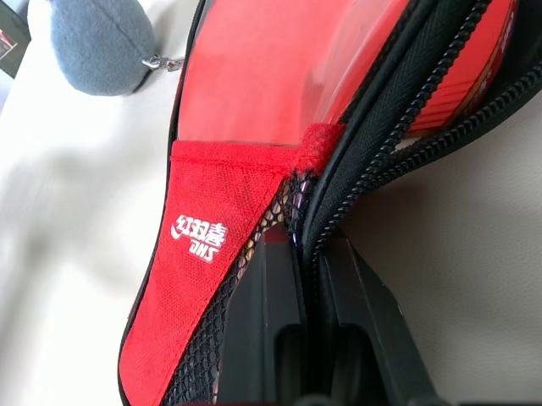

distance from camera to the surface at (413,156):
86 mm
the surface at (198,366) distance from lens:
114 mm
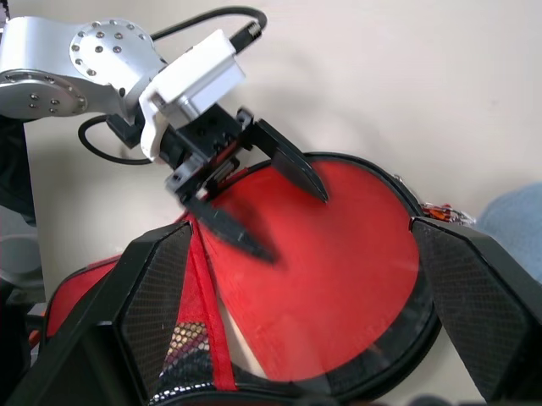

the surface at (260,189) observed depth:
265 mm
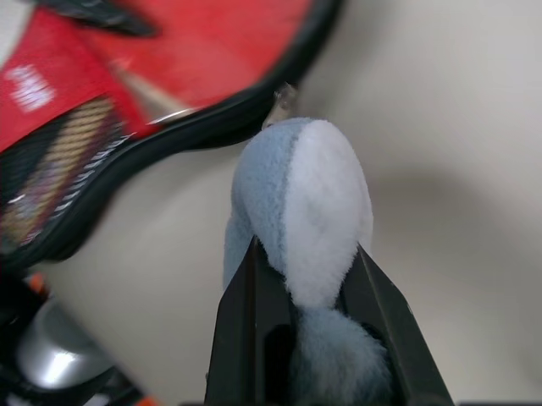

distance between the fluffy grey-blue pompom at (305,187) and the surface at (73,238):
181 mm
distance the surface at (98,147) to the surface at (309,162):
144 mm
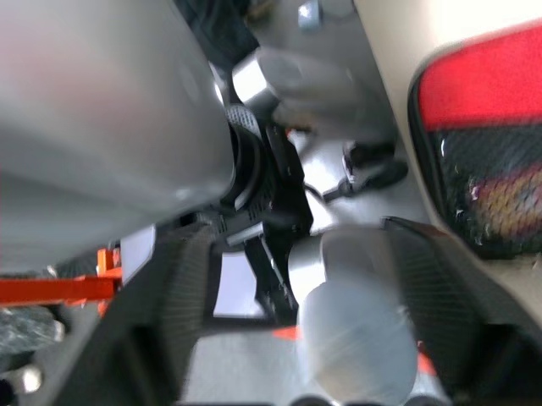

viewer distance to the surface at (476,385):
66 mm
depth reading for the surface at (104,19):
102 mm
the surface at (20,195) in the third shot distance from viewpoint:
191 mm
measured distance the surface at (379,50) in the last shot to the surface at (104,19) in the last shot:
201 mm
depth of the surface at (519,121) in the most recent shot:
182 mm
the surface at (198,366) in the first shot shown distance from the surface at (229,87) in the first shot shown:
111 mm
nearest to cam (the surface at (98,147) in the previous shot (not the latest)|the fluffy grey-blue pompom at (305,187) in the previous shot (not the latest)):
the fluffy grey-blue pompom at (305,187) in the previous shot (not the latest)
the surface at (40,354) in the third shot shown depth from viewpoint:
313 mm
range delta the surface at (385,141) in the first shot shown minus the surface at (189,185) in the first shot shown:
-75 mm
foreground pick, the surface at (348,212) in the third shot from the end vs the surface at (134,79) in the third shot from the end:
the surface at (134,79) in the third shot from the end
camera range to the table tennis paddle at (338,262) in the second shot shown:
236 mm
